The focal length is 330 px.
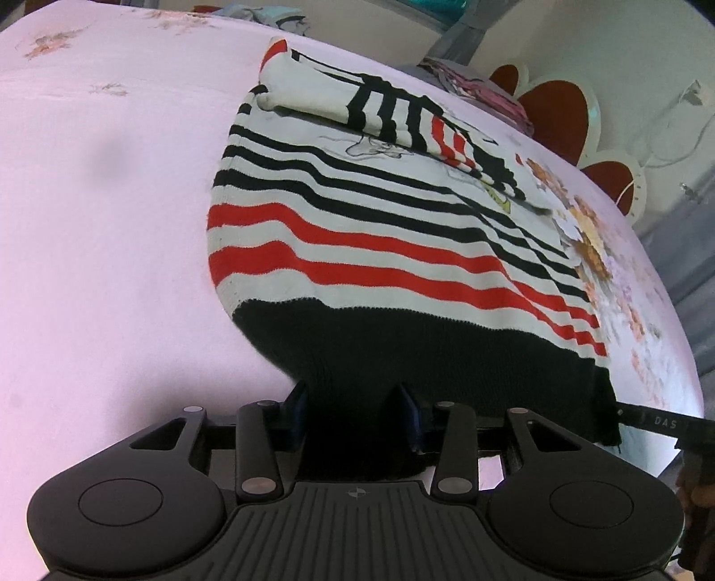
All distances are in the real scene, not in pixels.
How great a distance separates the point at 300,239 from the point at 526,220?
0.329 meters

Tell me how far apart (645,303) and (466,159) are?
0.561m

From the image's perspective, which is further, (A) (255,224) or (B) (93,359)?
(A) (255,224)

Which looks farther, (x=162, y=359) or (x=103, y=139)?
(x=103, y=139)

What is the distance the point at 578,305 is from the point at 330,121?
350 millimetres

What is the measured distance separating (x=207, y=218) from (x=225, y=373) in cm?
9.6

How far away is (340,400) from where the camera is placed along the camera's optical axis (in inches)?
5.92

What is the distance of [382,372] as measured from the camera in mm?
169

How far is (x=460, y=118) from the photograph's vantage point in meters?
0.558

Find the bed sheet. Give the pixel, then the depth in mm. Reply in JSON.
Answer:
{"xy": [90, 268], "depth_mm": 128}

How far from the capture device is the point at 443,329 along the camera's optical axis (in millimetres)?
208

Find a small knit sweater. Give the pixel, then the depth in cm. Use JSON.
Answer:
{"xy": [380, 250], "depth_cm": 22.6}

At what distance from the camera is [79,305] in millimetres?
117

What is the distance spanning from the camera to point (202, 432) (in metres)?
0.081

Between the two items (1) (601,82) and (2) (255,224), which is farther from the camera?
(1) (601,82)

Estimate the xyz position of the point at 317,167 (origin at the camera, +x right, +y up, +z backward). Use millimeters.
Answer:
(-34, 116, -252)

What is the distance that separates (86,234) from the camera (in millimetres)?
134

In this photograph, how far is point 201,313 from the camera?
148mm

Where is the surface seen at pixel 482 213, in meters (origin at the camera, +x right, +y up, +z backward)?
(0.135, 0.105, -0.337)

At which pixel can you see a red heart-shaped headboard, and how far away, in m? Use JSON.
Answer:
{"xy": [559, 116], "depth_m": 1.242}
